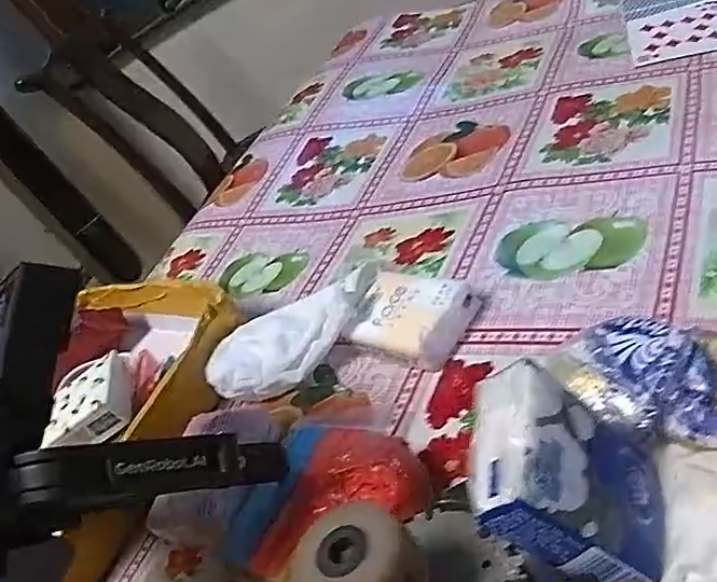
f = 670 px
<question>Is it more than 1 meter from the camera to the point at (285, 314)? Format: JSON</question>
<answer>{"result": false}</answer>
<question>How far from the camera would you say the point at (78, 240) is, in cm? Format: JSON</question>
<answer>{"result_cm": 203.7}</answer>
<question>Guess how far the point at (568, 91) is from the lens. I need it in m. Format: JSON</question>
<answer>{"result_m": 0.472}</answer>
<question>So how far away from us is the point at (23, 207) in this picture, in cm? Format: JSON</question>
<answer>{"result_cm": 219.7}</answer>
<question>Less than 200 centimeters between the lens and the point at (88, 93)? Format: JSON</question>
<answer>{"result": true}</answer>
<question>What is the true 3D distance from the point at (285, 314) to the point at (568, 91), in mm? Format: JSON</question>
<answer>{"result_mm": 272}</answer>
